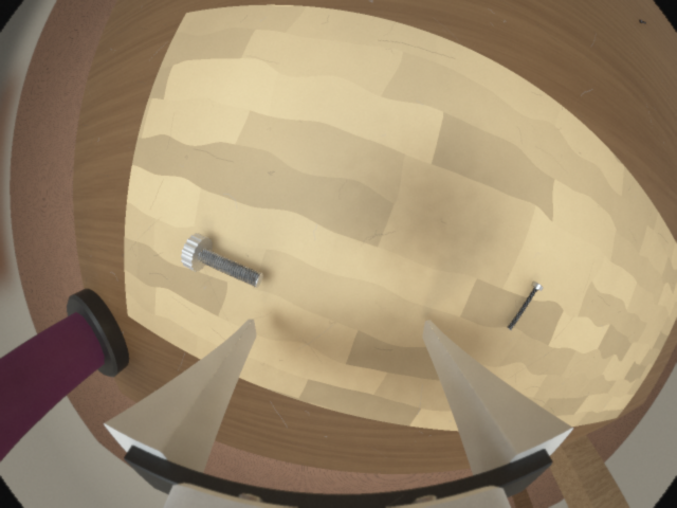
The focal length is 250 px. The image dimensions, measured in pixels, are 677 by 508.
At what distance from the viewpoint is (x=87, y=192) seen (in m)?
0.129

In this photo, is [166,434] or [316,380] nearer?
[166,434]

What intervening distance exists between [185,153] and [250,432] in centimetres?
21.3

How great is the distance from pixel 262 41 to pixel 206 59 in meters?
0.036

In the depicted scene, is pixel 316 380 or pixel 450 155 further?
pixel 316 380

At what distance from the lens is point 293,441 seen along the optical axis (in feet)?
0.536

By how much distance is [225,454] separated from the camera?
128.7cm

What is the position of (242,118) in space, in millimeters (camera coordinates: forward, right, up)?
(108, -48, 68)

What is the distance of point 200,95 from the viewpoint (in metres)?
0.106

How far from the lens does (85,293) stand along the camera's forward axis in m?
0.143

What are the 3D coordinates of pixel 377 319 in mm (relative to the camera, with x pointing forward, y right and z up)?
(126, 20, -34)

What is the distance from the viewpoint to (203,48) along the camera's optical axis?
0.098m

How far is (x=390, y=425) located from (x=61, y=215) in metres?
2.167

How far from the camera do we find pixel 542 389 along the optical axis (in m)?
0.131

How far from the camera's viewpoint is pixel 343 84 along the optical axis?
100 mm

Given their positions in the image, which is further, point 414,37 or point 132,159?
point 132,159

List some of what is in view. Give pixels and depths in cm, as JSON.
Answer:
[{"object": "bolt", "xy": [525, 303], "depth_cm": 11.3}]

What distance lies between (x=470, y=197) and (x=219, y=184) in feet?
0.412
